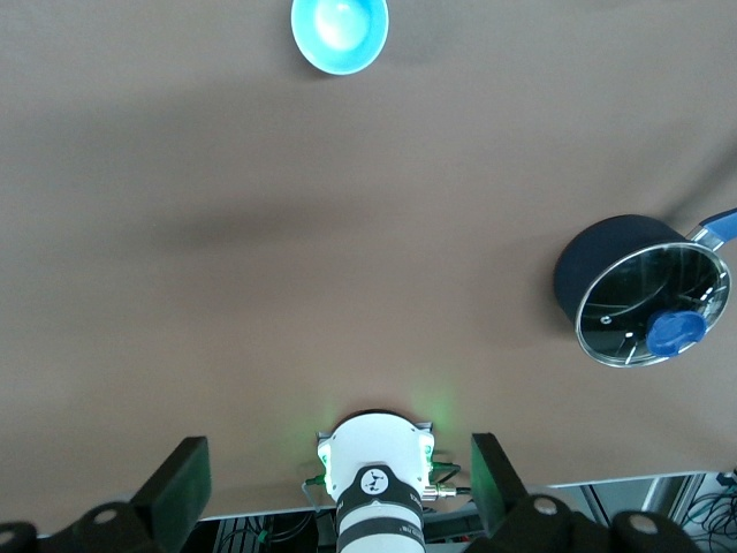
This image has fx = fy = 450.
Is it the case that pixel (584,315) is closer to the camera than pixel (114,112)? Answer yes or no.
no

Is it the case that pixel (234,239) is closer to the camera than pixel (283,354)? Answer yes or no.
yes

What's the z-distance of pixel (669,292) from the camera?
approximately 21.7 in

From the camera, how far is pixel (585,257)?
approximately 20.3 in

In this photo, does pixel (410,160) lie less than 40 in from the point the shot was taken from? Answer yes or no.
yes

